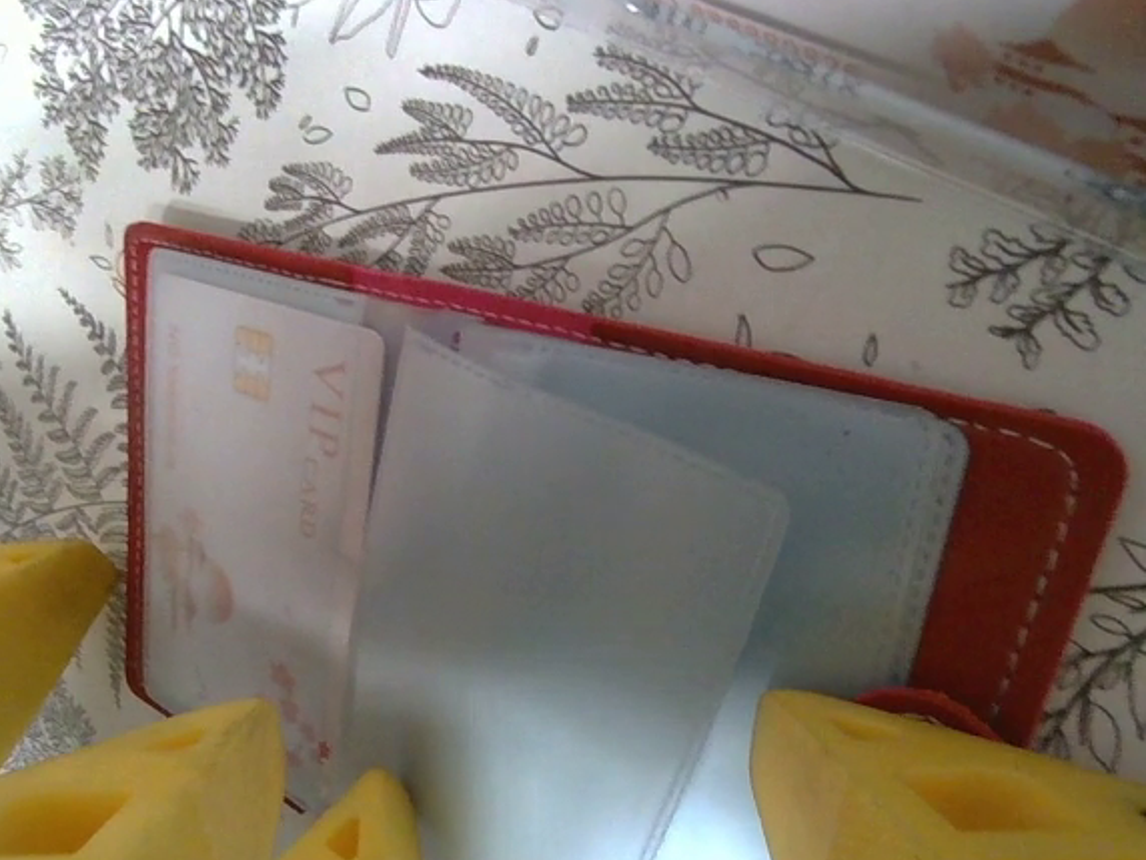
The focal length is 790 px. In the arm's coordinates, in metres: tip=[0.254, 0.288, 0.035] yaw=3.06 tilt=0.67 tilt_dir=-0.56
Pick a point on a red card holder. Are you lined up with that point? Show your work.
Red card holder: pixel (1046, 474)
Where the gripper would land if it went straight down: (579, 685)
Error right in the image: about 0.050 m
Error up in the image: about 0.032 m
Image right, in the arm's axes = (cos(yaw), sin(yaw)) = (cos(3.06), sin(3.06)) = (-0.997, 0.082)
Image up, in the arm's axes = (-sin(yaw), cos(yaw)) = (-0.082, -0.997)
Move = error right * image right + error up * image up = 0.050 * (-0.997, 0.082) + 0.032 * (-0.082, -0.997) = (-0.052, -0.028) m
New position = tip + move = (0.254, 0.288) + (-0.052, -0.028) = (0.202, 0.260) m
Distance to move = sqrt((-0.052)^2 + (-0.028)^2) = 0.059 m
Lined up (within 0.02 m)? 0.059 >= 0.02, so no
